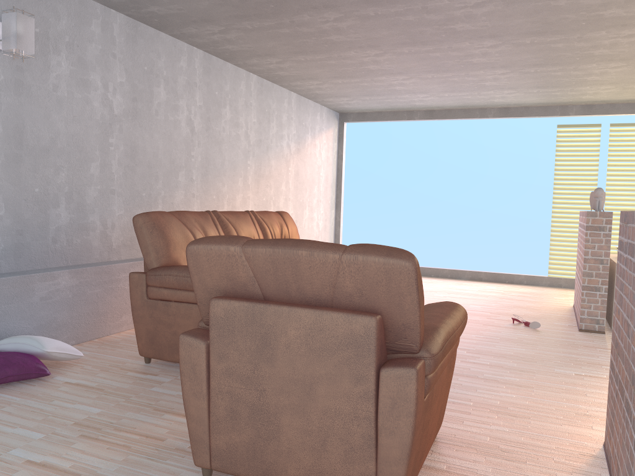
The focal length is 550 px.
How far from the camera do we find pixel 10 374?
2.95m

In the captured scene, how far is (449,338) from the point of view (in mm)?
1992

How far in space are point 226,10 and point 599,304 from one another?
3.92 metres

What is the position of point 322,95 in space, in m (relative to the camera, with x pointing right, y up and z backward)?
(0.06, 1.89, -7.30)

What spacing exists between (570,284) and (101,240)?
6.08 metres

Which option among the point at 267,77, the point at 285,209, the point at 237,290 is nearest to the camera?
the point at 237,290

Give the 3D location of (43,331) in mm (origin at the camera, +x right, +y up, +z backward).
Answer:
(-1786, -613, -3588)

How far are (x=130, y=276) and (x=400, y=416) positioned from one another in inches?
87.0

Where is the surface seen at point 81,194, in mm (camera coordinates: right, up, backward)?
(-1730, 316, -4031)

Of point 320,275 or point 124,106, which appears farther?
point 124,106

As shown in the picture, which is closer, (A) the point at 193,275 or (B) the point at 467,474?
(A) the point at 193,275

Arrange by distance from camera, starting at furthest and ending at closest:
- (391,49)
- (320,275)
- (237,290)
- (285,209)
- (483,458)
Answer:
1. (285,209)
2. (391,49)
3. (483,458)
4. (237,290)
5. (320,275)

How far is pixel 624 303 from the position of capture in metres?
2.10

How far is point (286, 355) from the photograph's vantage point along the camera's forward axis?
6.01ft

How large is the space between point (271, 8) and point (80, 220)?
6.91 ft

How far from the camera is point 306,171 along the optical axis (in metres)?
7.66

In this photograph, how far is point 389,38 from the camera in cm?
469

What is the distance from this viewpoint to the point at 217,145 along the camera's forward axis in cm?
562

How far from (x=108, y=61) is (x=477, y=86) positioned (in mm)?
4143

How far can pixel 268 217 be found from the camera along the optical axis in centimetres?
472

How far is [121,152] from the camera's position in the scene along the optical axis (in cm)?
437

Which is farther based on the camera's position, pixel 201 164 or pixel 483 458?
pixel 201 164

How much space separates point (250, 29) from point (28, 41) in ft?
5.90
